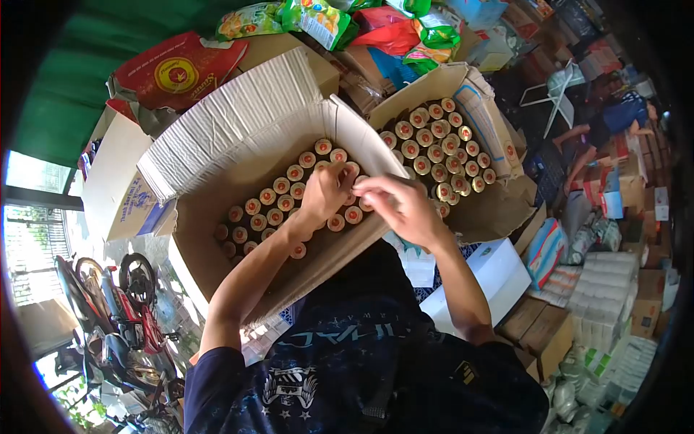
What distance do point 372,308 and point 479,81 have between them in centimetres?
61.6

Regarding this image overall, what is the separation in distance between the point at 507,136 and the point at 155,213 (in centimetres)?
107.7

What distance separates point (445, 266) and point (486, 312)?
0.14m

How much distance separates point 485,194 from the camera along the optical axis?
0.60 metres

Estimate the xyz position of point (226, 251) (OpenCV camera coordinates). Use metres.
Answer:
(-0.348, 0.095, 0.570)

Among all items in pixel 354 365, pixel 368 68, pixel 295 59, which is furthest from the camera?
pixel 368 68

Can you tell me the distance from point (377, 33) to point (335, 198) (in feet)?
1.42

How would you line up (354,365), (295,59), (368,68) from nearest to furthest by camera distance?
(354,365) < (295,59) < (368,68)

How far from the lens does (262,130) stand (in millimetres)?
397

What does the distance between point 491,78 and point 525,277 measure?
1.90 m

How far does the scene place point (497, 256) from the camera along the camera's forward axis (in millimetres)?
1196

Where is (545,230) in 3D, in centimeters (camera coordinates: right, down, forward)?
(166.5, 10.4, 131.2)

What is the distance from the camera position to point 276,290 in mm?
621

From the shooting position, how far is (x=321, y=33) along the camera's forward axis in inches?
16.90

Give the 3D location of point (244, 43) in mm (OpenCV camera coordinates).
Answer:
(-321, -541, 477)

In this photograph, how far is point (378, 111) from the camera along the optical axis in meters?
0.44

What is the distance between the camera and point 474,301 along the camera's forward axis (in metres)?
0.31

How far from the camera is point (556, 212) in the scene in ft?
4.85

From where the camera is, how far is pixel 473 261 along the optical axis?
1285 millimetres

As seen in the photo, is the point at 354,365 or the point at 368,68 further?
the point at 368,68

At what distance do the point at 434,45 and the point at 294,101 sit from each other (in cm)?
43.1
